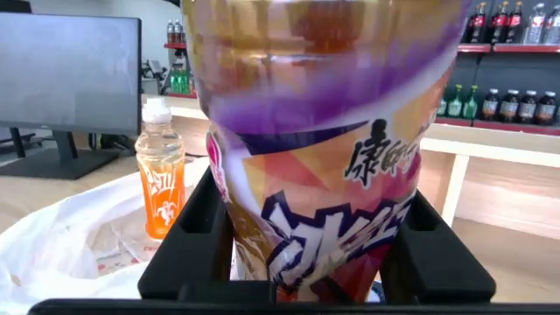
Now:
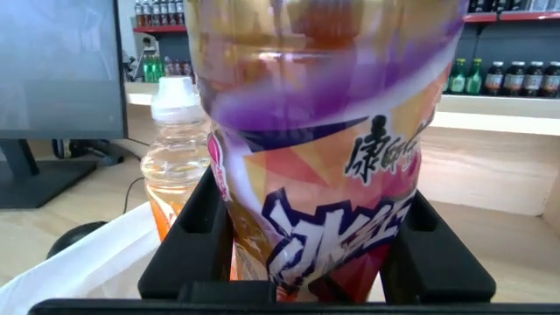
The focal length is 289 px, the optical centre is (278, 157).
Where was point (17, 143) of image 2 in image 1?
[65, 135]
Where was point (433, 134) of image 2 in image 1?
hidden
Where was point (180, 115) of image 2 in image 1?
[155, 119]
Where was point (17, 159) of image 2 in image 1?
[64, 146]
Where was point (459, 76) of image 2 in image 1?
[456, 101]
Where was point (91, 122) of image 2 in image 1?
[116, 122]
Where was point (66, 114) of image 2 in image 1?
[100, 115]
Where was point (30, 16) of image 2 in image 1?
[84, 47]
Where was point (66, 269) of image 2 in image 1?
[89, 204]
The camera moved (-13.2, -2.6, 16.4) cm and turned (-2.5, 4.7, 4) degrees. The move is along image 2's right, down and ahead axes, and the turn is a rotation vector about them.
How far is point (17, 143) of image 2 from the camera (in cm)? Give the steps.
Same point in image 1: (65, 135)
Lens distortion: small
Corrected for the turn = (65, 135) rotated by (2.5, -4.7, -4) degrees = (24, 137)
Shift in x = 24 - 17 = 7 px, too small to triangulate
Estimated depth ≈ 54.1 cm
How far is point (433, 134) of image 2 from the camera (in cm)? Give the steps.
Same point in image 1: hidden, so can't triangulate
Estimated depth ≈ 46.1 cm
